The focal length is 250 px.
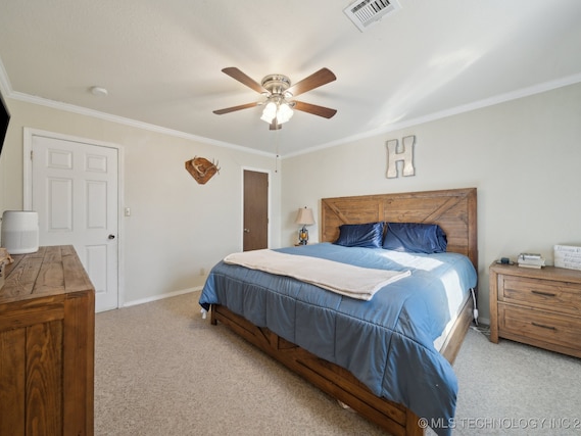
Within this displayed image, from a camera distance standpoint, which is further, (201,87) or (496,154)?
(496,154)

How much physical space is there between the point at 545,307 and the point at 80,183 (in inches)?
191

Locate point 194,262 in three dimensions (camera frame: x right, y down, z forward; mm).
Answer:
(-1538, 718, 3829)

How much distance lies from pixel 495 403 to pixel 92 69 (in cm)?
395

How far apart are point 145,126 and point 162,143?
0.30 m

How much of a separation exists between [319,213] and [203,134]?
7.63 feet

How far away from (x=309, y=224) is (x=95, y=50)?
341 centimetres

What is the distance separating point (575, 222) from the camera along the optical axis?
243 centimetres

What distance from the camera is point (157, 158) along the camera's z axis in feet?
11.1

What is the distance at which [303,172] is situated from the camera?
4.69 metres

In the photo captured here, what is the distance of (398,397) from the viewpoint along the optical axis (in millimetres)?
1261

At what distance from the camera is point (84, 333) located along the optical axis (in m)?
0.77

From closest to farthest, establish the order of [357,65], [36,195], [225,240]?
[357,65], [36,195], [225,240]

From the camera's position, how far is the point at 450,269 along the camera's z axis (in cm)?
220

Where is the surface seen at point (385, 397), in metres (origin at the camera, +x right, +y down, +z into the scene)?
(0.50, 0.96, 1.34)

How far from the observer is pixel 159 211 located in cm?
343

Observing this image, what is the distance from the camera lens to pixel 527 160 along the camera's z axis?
104 inches

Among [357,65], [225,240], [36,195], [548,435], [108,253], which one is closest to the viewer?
[548,435]

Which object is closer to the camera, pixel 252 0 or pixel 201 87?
pixel 252 0

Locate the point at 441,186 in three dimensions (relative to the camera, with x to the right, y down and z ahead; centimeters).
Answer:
(187, -39, 318)

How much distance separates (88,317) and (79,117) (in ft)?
10.2

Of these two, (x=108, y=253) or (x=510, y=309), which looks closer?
(x=510, y=309)

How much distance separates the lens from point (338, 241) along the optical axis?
3.73 m
